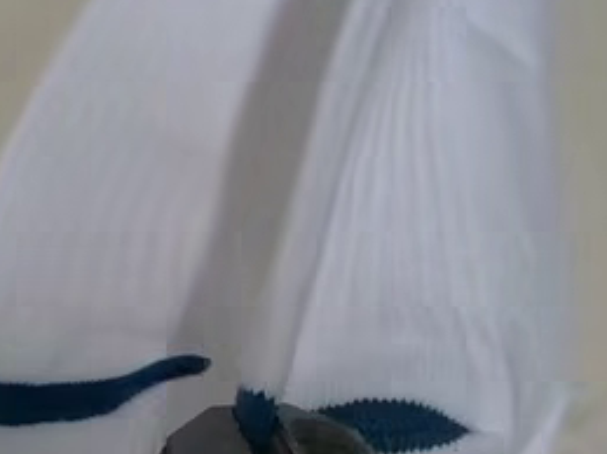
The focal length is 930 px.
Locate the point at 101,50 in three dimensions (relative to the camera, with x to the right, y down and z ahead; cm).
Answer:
(-3.6, -3.1, 16.4)

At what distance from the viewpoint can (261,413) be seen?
9.0 cm

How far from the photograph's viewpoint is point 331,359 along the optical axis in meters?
0.123

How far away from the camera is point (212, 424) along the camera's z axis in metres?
0.088

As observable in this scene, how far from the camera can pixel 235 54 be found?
0.528ft

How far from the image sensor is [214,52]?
6.40 inches

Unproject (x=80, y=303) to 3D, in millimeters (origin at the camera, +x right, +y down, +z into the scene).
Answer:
(-33, 11, 134)

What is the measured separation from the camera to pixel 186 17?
0.168 metres

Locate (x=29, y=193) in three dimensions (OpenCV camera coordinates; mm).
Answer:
(-44, -6, 145)

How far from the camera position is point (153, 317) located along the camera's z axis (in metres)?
0.132

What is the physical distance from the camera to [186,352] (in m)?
0.129

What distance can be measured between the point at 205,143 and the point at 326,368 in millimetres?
46

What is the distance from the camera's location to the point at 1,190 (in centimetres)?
14.6
